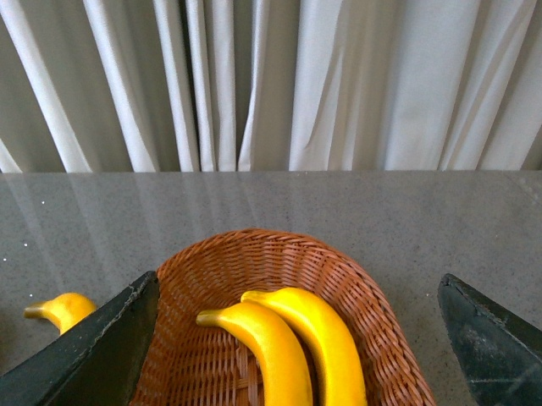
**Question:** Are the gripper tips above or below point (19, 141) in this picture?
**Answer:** below

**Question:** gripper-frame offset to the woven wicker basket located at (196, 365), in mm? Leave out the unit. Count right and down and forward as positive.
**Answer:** [-78, 217, 122]

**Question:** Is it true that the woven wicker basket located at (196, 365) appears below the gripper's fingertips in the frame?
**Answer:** yes

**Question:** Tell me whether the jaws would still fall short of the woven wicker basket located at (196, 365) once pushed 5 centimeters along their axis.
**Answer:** yes

